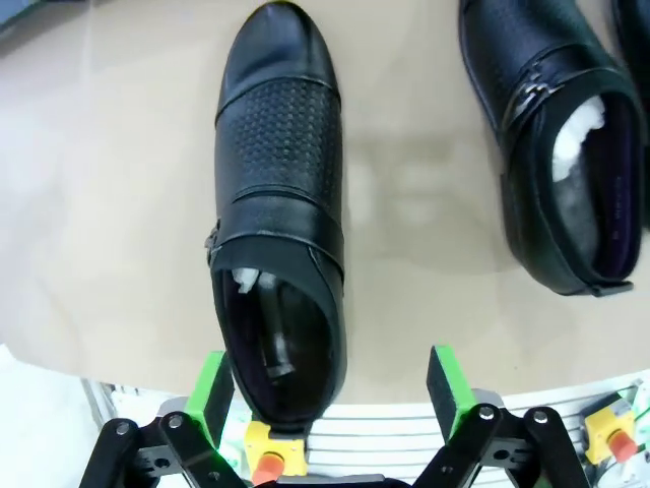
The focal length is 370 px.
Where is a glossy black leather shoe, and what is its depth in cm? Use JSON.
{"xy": [276, 239], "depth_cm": 17.7}
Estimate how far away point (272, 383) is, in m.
0.20
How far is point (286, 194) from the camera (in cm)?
18.7
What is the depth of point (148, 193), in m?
0.27
